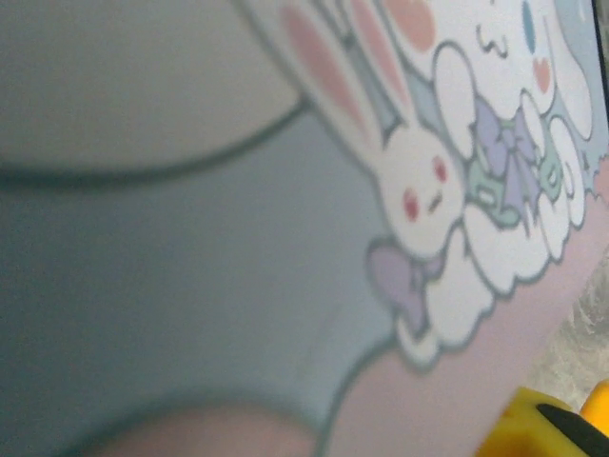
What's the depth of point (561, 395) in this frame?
11.8in
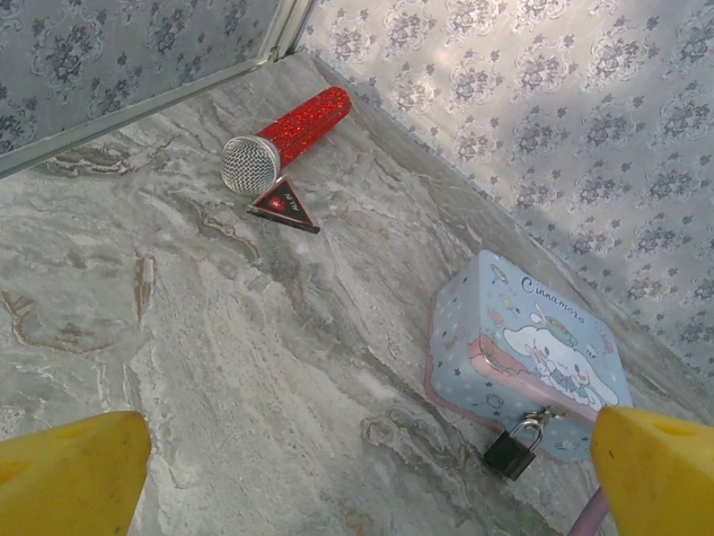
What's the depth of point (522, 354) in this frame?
13.7in
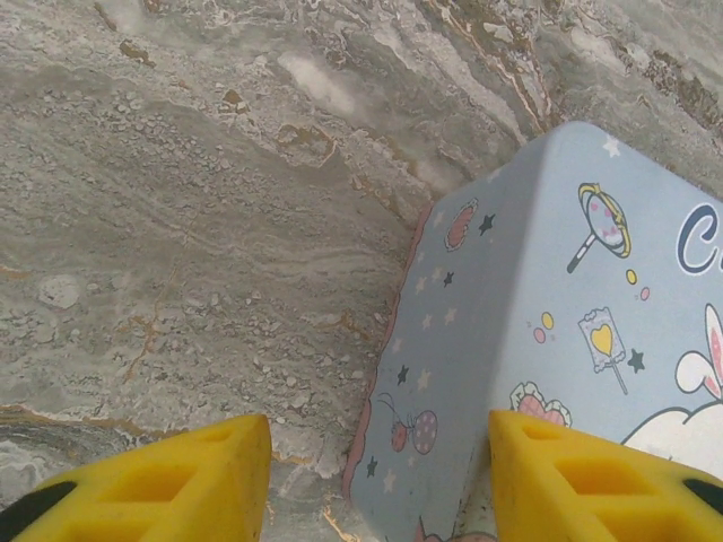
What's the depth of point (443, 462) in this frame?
4.1in
